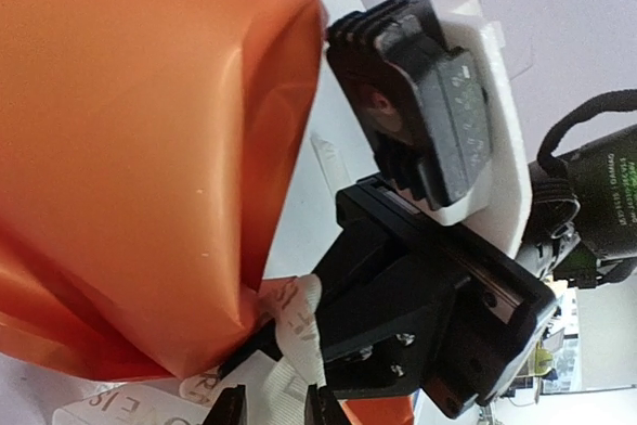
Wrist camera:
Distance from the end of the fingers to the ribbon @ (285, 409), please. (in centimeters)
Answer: 0.5
